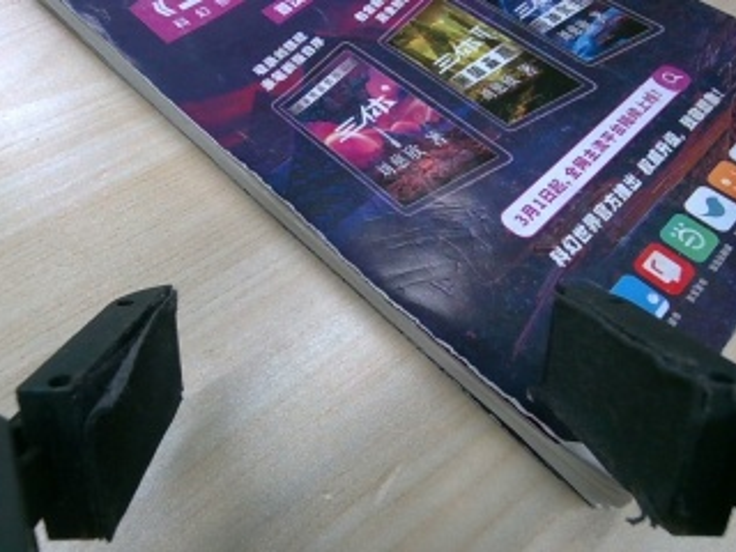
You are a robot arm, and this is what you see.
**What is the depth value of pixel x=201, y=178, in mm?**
approximately 149 millimetres

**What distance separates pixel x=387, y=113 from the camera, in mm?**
approximately 161 millimetres

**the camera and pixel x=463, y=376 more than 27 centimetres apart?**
nope

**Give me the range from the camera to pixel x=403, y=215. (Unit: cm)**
approximately 14.1 centimetres

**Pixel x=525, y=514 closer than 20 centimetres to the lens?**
yep

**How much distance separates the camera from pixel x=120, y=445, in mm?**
approximately 68 millimetres

